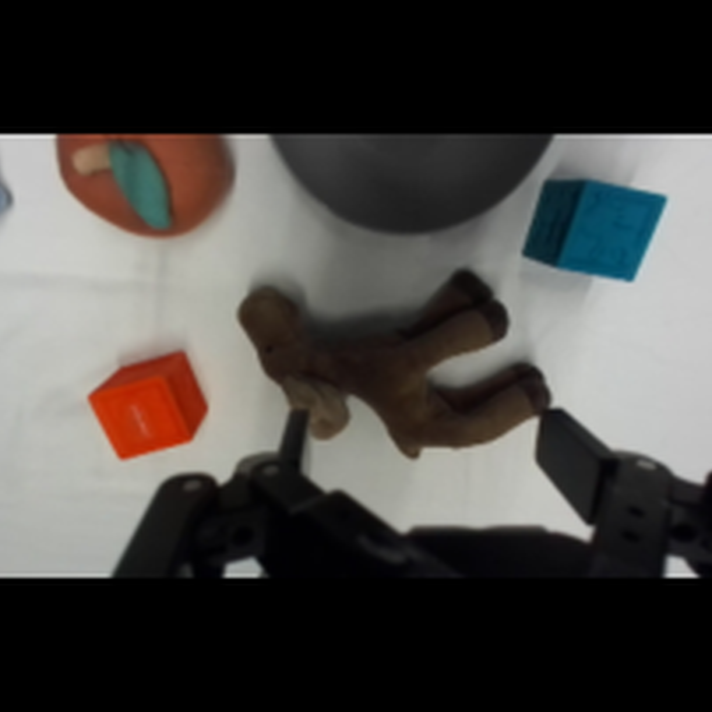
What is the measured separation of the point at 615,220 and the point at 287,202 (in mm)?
223

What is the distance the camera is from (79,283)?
0.33 m

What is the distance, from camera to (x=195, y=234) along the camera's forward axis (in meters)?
0.32

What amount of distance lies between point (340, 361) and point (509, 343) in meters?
0.15

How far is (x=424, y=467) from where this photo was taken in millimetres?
397

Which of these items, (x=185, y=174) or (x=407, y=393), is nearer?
(x=185, y=174)

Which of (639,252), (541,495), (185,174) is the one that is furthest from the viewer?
(541,495)

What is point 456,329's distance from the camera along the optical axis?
11.97 inches

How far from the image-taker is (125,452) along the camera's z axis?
1.028 feet

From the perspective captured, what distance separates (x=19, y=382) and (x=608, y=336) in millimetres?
494

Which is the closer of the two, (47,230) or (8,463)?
(47,230)

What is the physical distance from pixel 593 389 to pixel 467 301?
157 millimetres

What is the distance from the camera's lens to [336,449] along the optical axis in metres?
0.39

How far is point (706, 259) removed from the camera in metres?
0.34

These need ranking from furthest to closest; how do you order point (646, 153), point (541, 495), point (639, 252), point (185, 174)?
point (541, 495), point (646, 153), point (639, 252), point (185, 174)

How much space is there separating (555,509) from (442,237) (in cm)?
29.0

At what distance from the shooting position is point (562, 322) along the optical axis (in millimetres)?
357

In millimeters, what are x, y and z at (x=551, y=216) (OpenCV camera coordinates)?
(138, -99, 304)

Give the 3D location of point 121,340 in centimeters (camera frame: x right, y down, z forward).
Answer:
(-18.9, -1.3, 34.2)

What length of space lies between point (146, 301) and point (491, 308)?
263mm

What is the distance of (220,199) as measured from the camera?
0.29 metres

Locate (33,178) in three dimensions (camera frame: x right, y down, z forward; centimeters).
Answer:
(-22.8, -12.6, 30.0)
